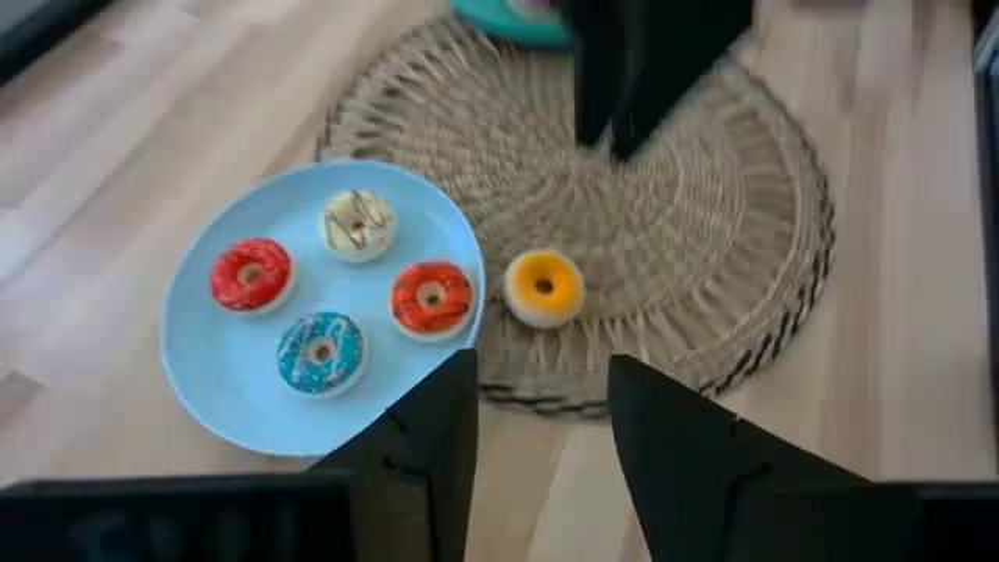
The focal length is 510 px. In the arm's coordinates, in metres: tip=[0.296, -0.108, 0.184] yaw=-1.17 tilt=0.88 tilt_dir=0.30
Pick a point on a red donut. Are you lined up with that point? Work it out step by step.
Red donut: at (252, 272)
Where the gripper would land if it went straight down: (481, 496)
Offset right in the image ~ -0.146 m
Offset up in the image ~ 0.123 m
Image right, in the arm's axes = (cos(yaw), sin(yaw)) = (cos(-1.17), sin(-1.17)) = (0.390, -0.921)
Image up, in the arm's axes = (-sin(yaw), cos(yaw)) = (0.921, 0.390)
Move = offset right * image right + offset up * image up = -0.146 * (0.390, -0.921) + 0.123 * (0.921, 0.390) = (0.056, 0.182) m
Target = tip + move = (0.296, -0.108) + (0.056, 0.182) = (0.352, 0.074) m
Length of the move = sqrt(0.056**2 + 0.182**2) = 0.190 m
Lined up (within 0.02 m)? 0.190 >= 0.02, so no
